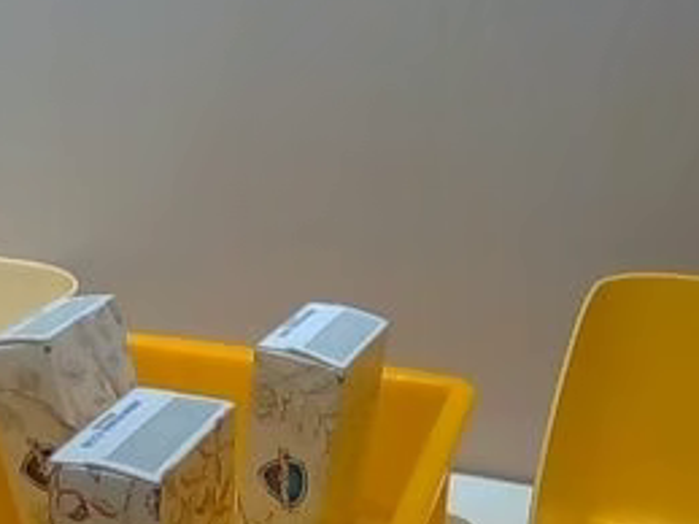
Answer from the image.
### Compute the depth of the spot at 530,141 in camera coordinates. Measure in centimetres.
49.5 centimetres.

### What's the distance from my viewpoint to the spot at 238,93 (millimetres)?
524 millimetres.

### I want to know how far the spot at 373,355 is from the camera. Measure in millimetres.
412 millimetres.

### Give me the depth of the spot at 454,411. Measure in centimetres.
42.1 centimetres.

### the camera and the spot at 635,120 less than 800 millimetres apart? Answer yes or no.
Yes.

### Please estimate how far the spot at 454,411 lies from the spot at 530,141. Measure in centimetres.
13.9 centimetres.

